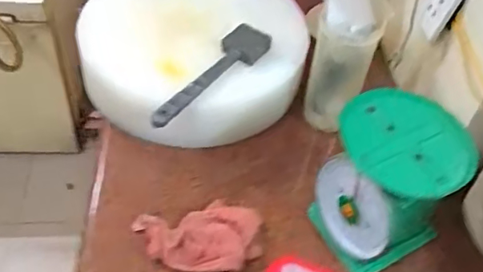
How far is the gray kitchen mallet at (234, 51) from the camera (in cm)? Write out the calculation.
Edges: (151, 123), (261, 31)
True span ~ 21.9 cm
Span in pixels = sqrt((261 - 151)**2 + (123 - 31)**2) = 143 px
Focal length ~ 520 px
Distance from the camera = focal length * true span / span in pixels = 520 * 21.9 / 143 = 79.6 cm
